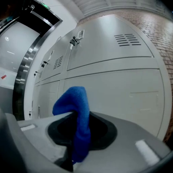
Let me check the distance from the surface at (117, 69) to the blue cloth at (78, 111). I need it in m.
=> About 0.117 meters
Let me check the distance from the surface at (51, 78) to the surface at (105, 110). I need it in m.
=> About 0.261 meters
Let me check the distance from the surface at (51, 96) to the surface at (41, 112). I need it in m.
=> About 0.163 meters
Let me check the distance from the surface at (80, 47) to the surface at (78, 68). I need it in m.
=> About 0.103 meters
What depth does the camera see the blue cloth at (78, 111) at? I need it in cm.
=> About 9.3 centimeters
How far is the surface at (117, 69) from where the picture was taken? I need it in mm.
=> About 98 millimeters
